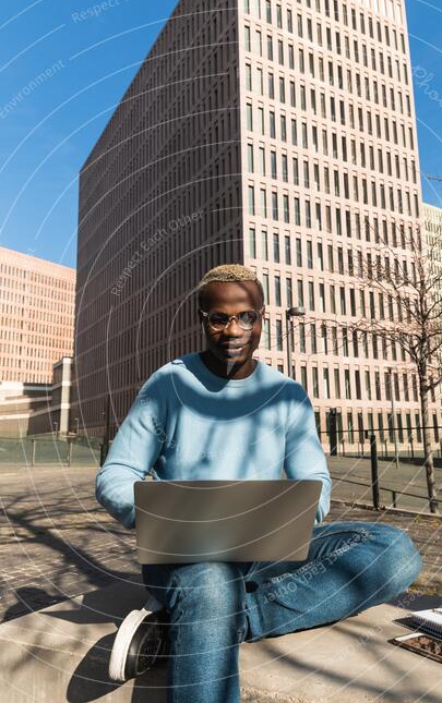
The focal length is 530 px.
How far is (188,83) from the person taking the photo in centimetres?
3386

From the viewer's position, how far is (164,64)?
38.8 metres

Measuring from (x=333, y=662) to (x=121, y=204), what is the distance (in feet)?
145

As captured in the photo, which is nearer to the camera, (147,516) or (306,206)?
(147,516)

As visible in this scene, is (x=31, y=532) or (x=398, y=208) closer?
(x=31, y=532)

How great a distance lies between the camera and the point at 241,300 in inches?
90.6

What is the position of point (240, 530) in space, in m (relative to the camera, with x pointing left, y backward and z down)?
(-0.06, -1.57, 0.54)

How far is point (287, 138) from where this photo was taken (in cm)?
3518

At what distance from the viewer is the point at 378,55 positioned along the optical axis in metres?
27.7

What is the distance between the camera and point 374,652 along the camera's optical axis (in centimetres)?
187

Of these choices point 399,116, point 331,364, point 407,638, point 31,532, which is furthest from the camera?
point 331,364

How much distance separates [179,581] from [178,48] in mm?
36547

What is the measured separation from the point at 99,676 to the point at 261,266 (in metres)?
33.1

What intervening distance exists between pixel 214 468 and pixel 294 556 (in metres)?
0.54

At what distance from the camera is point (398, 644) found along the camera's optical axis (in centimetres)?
194

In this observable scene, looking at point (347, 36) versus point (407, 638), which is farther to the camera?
point (347, 36)

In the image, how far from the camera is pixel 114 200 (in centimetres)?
3913

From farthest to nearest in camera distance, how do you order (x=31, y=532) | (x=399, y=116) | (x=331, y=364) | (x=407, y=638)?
1. (x=331, y=364)
2. (x=399, y=116)
3. (x=31, y=532)
4. (x=407, y=638)

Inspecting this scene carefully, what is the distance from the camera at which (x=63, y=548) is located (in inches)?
286

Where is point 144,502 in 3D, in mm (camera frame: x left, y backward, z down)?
(221, -1515, 440)

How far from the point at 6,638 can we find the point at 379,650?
1420mm

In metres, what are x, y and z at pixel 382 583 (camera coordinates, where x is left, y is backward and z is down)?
(-0.65, -2.07, 0.94)

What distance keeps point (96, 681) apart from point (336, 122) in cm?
3755
